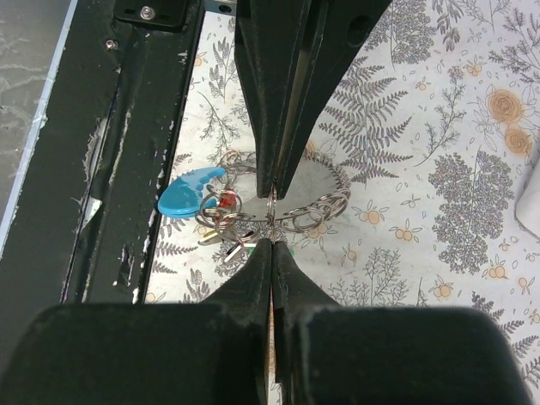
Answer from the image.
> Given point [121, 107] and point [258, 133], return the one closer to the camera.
point [258, 133]
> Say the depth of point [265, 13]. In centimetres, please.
approximately 10.8 centimetres
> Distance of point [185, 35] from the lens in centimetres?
approximately 34.9 centimetres
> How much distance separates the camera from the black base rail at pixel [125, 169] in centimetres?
approximately 31.2 centimetres
